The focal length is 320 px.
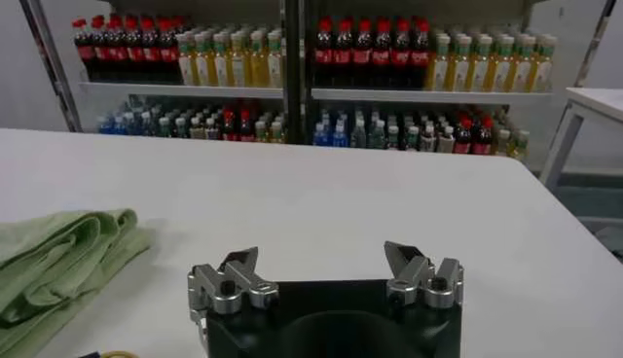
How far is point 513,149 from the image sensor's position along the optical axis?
125.8 centimetres

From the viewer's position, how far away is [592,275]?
12.95 inches

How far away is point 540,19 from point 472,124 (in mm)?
509

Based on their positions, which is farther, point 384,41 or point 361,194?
point 384,41

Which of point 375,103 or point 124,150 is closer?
point 124,150

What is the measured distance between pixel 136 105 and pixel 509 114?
70.62 inches

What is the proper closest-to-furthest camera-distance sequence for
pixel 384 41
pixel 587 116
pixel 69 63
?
1. pixel 587 116
2. pixel 384 41
3. pixel 69 63

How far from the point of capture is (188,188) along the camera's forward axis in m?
0.473

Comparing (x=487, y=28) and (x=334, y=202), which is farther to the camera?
(x=487, y=28)

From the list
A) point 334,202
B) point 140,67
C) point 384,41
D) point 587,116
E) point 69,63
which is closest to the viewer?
point 334,202

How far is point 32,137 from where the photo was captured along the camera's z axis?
0.634 meters

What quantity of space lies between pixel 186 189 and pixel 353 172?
0.255 meters

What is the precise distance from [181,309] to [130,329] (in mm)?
42

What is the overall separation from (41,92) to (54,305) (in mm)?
2416

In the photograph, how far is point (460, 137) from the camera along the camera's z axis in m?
1.258

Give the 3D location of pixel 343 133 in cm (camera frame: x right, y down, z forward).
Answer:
(11.4, -20.1, 131.7)

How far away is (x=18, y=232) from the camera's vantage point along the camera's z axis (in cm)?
35.2

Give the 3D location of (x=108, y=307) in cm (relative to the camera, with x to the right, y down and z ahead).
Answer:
(-18.9, 11.4, 29.2)

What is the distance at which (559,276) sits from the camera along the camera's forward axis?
1.075 feet

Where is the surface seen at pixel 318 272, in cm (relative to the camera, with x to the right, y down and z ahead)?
(0.4, 9.2, 33.2)

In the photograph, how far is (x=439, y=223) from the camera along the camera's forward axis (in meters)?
0.404

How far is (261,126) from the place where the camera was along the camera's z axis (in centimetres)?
134.5

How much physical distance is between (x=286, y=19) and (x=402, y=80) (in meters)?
0.478
